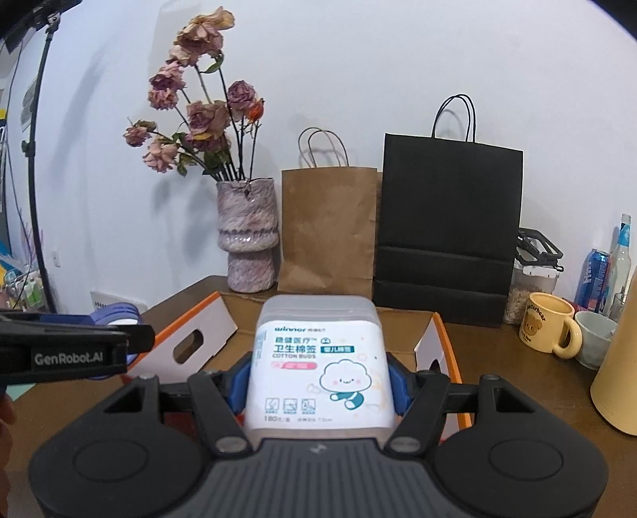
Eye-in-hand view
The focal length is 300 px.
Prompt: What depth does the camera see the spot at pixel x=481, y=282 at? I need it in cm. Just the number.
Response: 48.7

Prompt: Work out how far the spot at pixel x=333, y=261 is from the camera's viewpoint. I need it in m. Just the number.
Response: 0.602

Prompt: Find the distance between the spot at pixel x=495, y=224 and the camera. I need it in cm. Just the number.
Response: 44.7

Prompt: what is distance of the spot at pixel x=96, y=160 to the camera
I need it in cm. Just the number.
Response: 81.1

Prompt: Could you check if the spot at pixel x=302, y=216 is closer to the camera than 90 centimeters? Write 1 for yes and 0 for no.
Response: 1

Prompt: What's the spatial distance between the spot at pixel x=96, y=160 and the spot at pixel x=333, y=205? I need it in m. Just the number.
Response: 0.965

